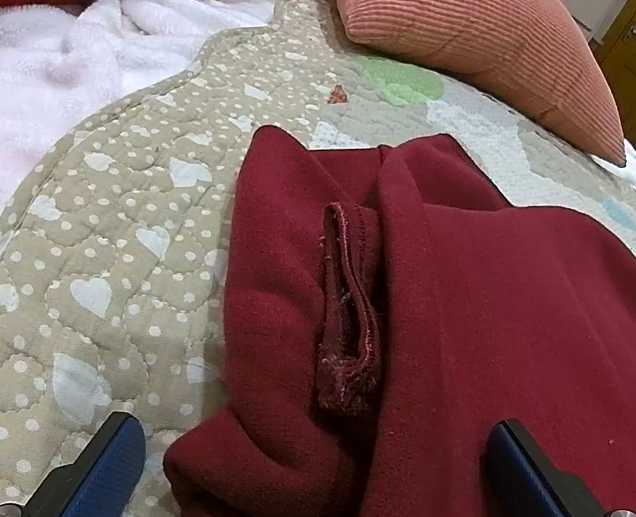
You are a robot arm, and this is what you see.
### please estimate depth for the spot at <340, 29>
About 16.0 inches.

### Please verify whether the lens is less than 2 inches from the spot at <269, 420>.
Nope.

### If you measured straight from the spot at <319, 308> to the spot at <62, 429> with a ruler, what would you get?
About 2.8 inches.

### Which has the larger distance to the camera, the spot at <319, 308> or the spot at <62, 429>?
The spot at <319, 308>.

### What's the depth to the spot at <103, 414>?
About 3.9 inches.

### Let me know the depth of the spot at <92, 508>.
About 2.9 inches.

